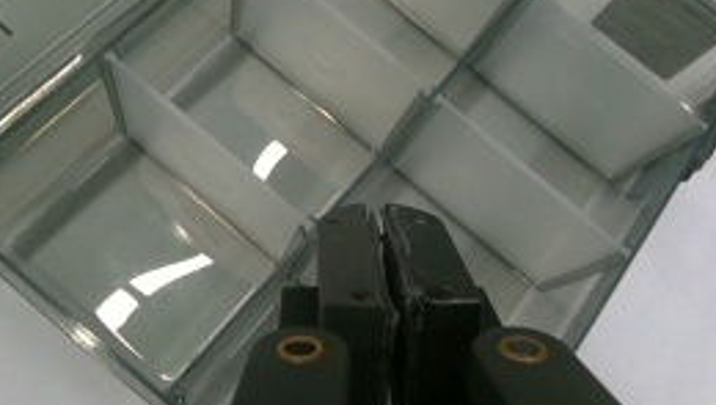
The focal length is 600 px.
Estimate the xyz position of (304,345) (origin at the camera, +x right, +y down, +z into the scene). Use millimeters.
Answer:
(-7, 18, 73)

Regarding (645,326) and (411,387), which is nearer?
(411,387)

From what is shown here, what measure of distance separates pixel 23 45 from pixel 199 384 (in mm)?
102

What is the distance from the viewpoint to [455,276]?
85 mm

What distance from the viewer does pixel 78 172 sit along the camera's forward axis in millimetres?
167

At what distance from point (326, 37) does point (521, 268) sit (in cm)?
9.1

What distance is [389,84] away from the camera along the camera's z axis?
0.16m

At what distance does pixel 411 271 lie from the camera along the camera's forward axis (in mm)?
86

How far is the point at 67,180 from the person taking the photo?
0.17 m

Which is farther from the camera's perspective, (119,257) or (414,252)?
(119,257)

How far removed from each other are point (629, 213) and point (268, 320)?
0.376 feet

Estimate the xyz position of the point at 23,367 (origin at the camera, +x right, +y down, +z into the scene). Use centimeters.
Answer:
(-8.7, 4.3, 14.6)

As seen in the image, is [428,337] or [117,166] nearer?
[428,337]

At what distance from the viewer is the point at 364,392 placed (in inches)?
3.11

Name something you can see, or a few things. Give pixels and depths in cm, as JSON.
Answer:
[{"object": "divider", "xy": [185, 152], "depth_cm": 15.3}]

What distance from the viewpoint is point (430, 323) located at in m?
0.08

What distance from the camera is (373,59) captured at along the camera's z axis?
0.16 metres
